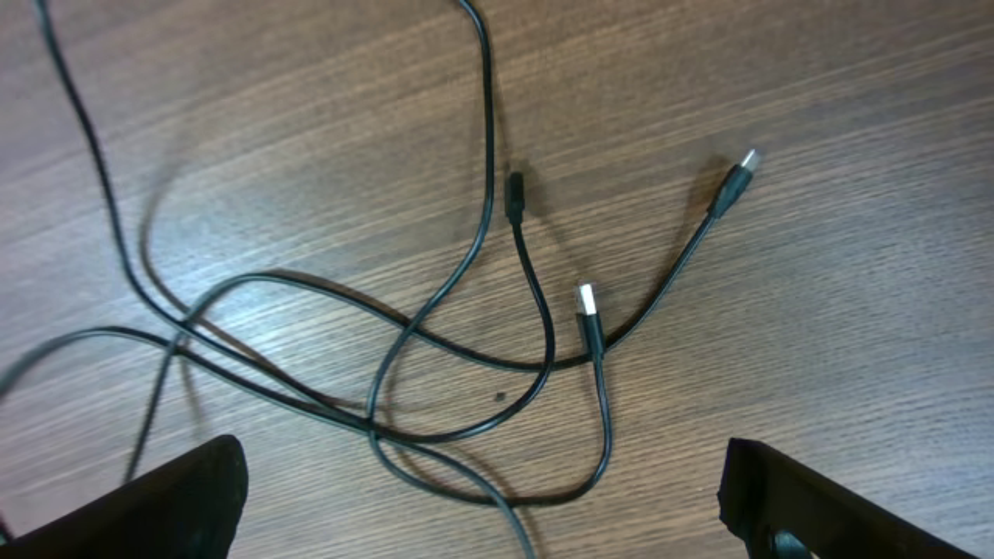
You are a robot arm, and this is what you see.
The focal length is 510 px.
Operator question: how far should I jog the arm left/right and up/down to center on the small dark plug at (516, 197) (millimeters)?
Right by 9 millimeters and up by 17 millimeters.
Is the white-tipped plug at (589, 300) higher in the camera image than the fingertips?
Yes.
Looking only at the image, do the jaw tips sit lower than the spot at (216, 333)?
Yes.
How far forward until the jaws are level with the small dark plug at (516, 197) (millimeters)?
124 millimeters.
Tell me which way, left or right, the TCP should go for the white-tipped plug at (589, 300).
Right.
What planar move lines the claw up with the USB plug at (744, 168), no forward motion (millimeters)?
Right by 97 millimeters and up by 30 millimeters.
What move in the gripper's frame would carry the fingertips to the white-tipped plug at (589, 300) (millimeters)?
Right by 38 millimeters, down by 21 millimeters and forward by 110 millimeters.
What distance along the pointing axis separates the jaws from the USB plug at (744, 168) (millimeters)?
122 millimeters.
